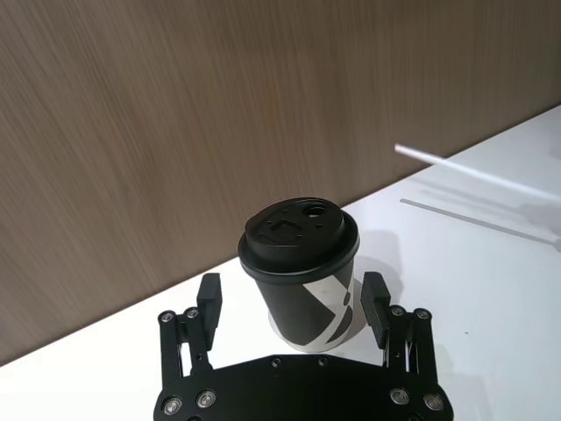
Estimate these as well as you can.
**Question:** Quick one: depth of the spot at pixel 342,18?
**Answer:** ~35.8 centimeters

**Question:** Quick one: depth of the spot at pixel 543,260?
**Answer:** ~32.4 centimeters

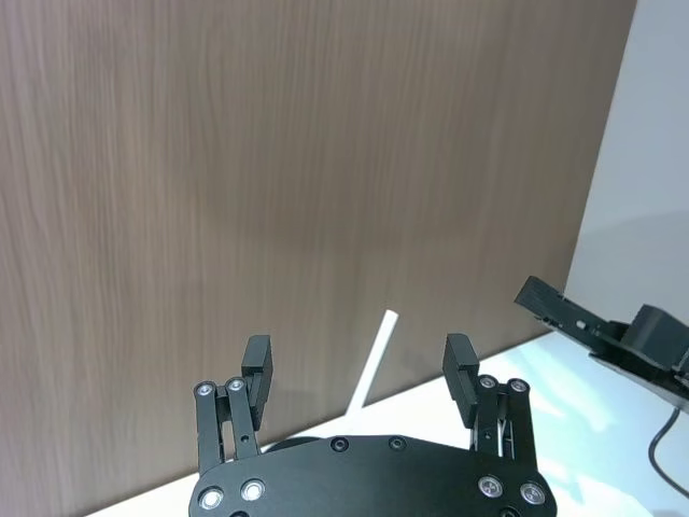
**Question:** Quick one: depth of the spot at pixel 164,179?
**Answer:** ~29.8 centimeters

**Question:** Quick one: depth of the spot at pixel 652,178?
**Answer:** ~65.1 centimeters

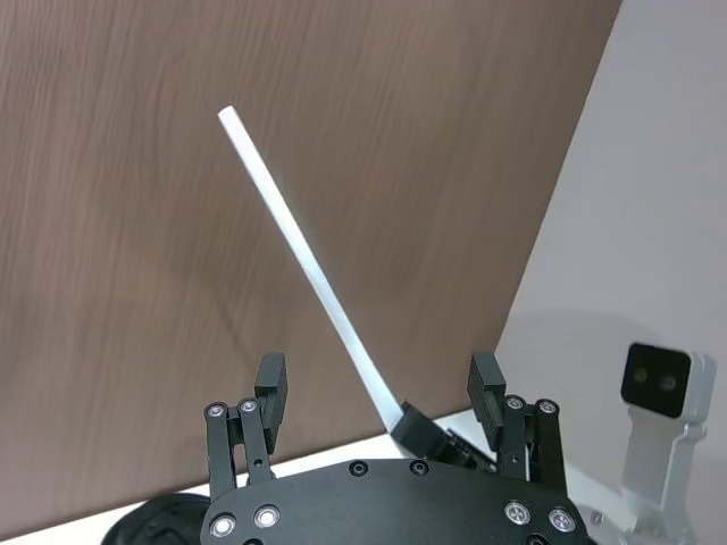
**Question:** Quick one: depth of the spot at pixel 30,396?
**Answer:** ~31.2 centimeters

**Question:** Quick one: depth of the spot at pixel 52,43?
**Answer:** ~26.0 centimeters

